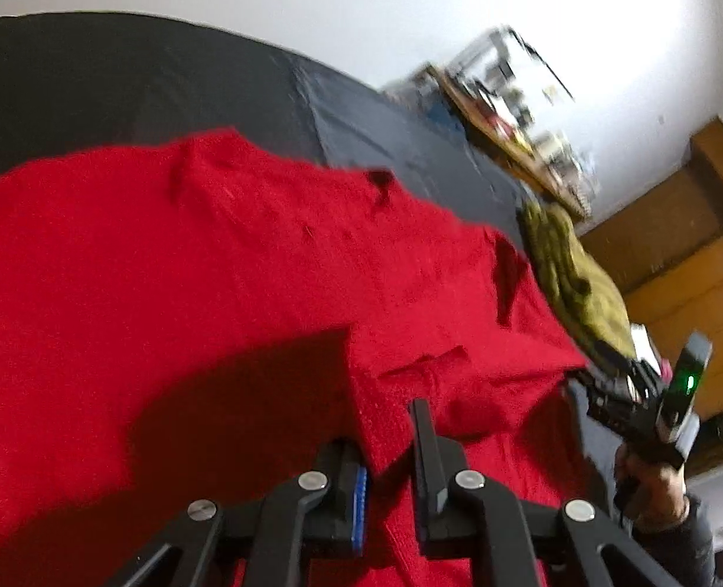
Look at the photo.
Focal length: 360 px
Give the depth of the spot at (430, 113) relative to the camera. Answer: 1.571m
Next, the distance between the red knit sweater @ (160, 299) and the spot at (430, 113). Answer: 1.720m
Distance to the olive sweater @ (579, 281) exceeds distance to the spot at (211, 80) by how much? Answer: 0.168m
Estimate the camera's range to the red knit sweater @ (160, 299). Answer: 0.149m
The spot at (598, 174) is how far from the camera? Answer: 2.759m
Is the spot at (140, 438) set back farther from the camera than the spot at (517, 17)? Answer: no
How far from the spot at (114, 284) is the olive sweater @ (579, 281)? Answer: 0.498m
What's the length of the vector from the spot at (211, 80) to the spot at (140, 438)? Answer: 0.285m
